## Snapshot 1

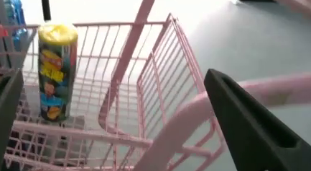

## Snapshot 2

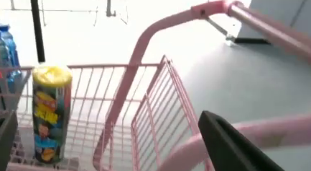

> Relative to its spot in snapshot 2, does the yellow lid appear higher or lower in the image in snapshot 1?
higher
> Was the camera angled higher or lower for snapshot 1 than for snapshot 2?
lower
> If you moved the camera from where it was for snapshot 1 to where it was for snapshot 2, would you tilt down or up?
up
